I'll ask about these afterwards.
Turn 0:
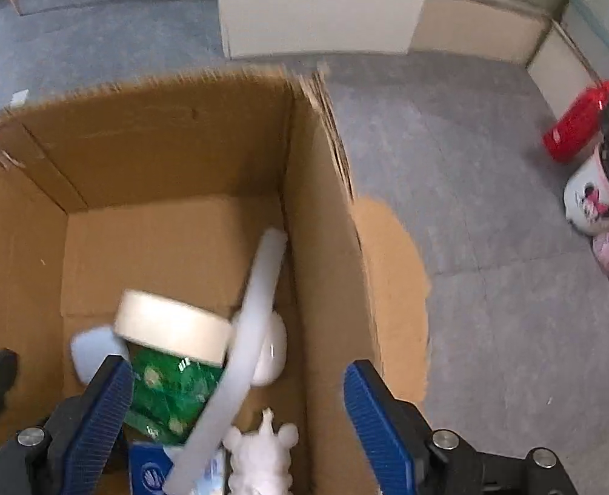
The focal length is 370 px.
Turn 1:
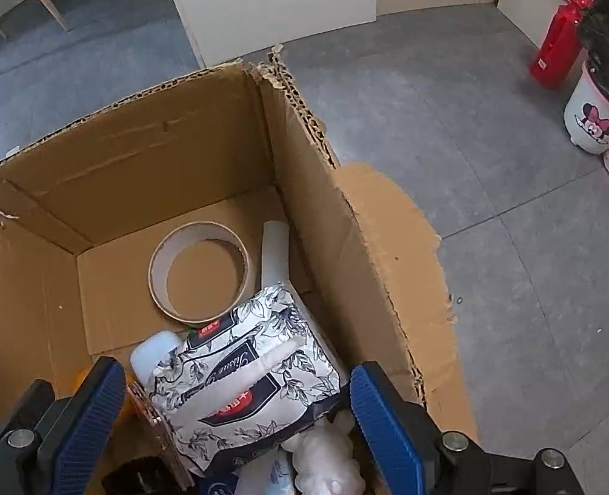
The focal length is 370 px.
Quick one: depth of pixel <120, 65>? I'd say 111.5 cm.
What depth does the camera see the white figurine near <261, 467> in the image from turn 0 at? About 23.2 cm from the camera.
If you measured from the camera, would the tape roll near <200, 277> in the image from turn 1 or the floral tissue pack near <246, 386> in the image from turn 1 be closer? The floral tissue pack, I think.
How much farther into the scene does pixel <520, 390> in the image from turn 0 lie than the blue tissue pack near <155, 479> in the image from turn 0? Roughly 56.5 cm farther from the camera.
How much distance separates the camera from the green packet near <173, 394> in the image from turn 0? I'd estimate 25.6 cm.
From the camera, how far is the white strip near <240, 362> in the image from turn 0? The depth is 25.9 cm.
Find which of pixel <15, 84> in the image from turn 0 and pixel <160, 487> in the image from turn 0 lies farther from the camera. Pixel <15, 84> in the image from turn 0 lies farther out.
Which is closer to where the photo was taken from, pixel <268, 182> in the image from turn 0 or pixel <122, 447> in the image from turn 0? Pixel <122, 447> in the image from turn 0 is nearer.
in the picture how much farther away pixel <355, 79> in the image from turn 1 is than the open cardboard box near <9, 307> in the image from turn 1 Around 77.1 cm deeper.
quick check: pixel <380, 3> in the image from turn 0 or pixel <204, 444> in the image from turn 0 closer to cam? Pixel <204, 444> in the image from turn 0 is closest.
